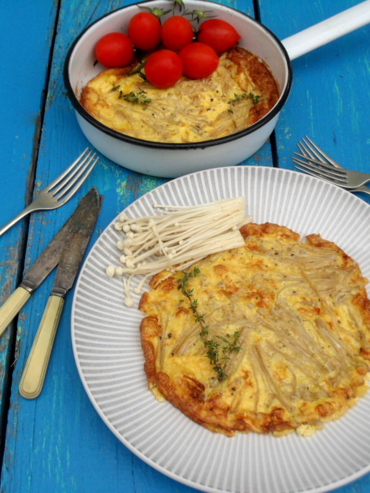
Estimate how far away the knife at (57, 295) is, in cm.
53.6
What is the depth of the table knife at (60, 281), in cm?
53.6
